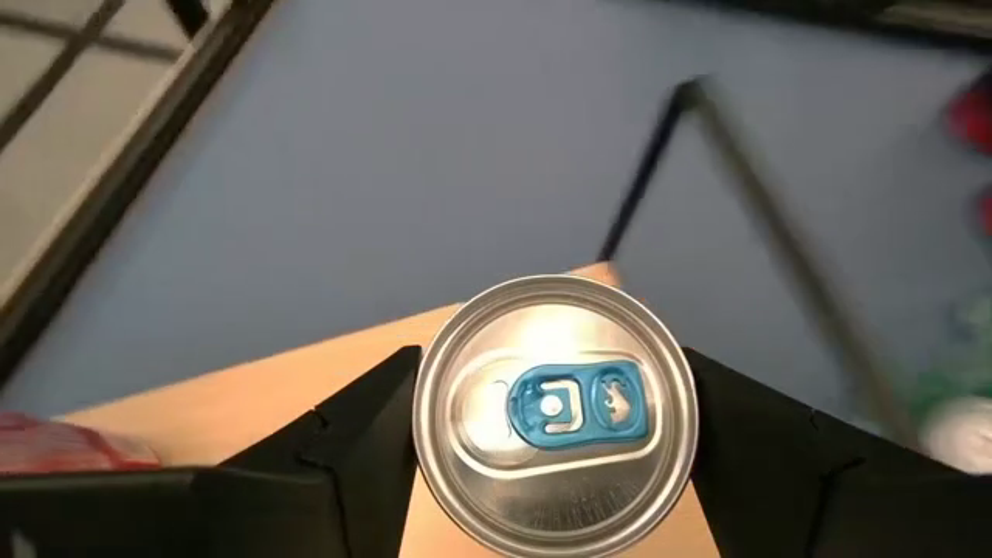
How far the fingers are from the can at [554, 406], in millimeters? 8 millimeters
